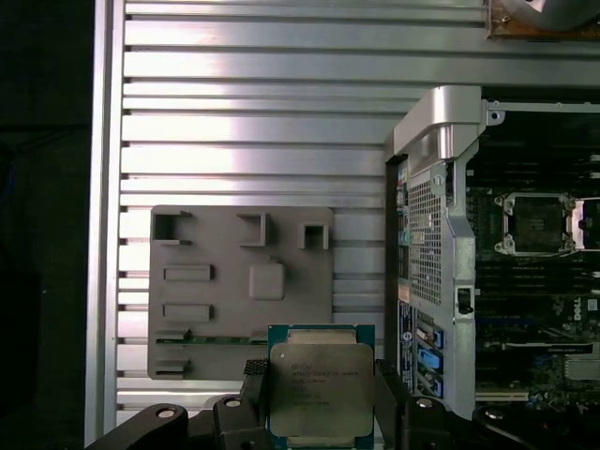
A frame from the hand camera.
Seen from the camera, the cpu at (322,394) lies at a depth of 0.15 metres.
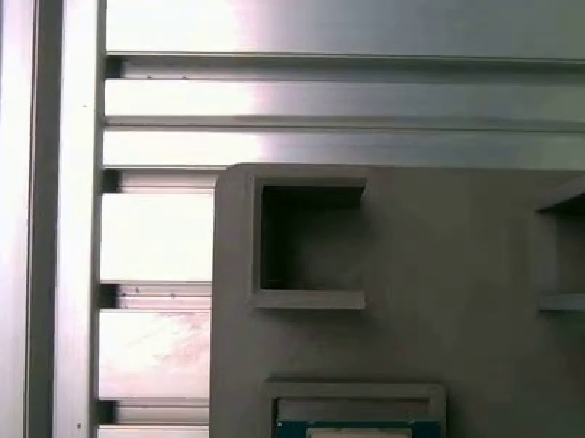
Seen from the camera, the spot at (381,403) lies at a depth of 0.17 metres.
